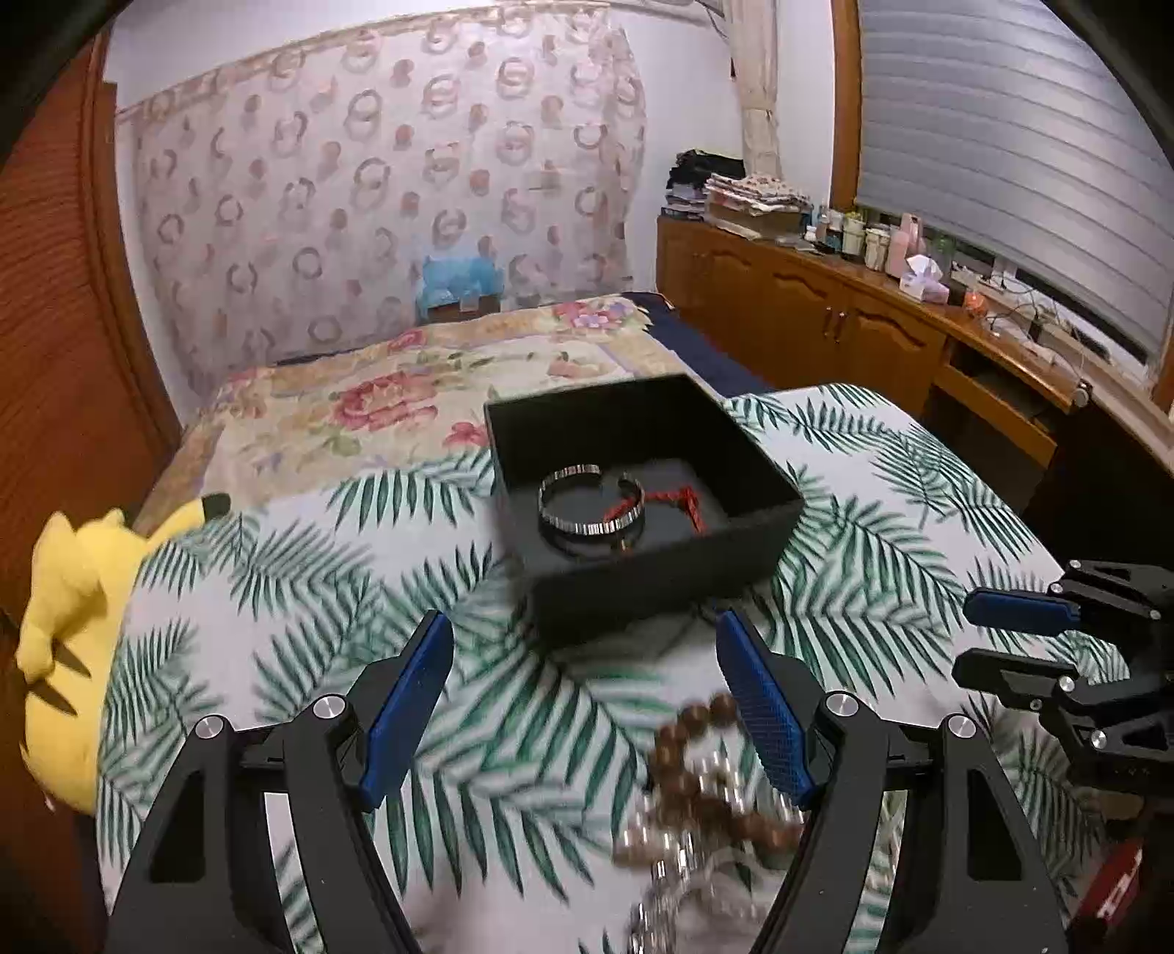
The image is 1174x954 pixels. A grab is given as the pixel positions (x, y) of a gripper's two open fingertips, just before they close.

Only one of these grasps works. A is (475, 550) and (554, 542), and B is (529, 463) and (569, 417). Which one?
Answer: A

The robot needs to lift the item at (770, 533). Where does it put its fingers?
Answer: [[475, 546], [534, 499]]

